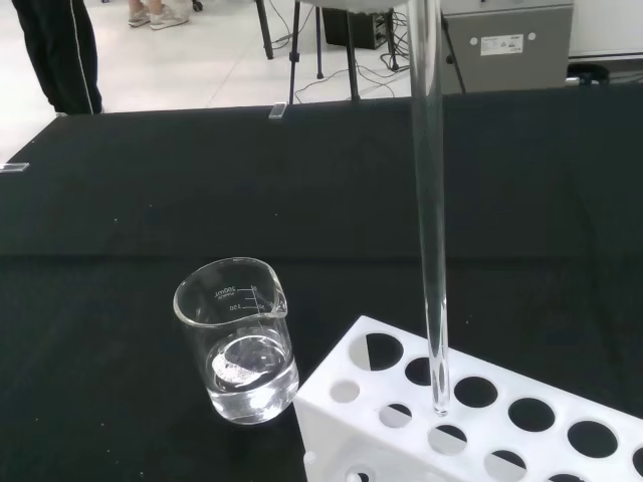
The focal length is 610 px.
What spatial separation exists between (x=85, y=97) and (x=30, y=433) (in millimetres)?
2308

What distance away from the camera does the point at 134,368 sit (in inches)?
19.15

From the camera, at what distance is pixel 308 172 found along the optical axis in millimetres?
699

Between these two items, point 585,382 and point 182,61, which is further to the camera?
point 182,61

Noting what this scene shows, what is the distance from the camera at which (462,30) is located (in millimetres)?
2093

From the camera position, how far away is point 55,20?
237.4 centimetres

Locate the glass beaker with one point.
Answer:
(236, 351)

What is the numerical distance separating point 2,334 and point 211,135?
37.3 cm

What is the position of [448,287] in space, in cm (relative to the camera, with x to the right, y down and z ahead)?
(10.4, 3.8, 51.3)

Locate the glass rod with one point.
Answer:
(431, 222)

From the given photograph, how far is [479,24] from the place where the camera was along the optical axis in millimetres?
2079

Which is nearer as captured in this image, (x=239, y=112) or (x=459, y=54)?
(x=239, y=112)

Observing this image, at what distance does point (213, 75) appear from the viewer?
9.990ft

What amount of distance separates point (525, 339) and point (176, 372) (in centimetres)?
26.6

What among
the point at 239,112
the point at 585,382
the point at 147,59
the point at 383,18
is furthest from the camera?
the point at 147,59

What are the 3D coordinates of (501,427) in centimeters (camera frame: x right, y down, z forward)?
(8.5, 8.9, 29.7)

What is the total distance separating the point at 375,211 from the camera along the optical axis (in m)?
0.617

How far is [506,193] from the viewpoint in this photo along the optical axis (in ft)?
2.010

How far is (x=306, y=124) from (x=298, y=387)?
1.427 ft

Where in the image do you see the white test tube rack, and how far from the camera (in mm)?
(473,412), 306 mm
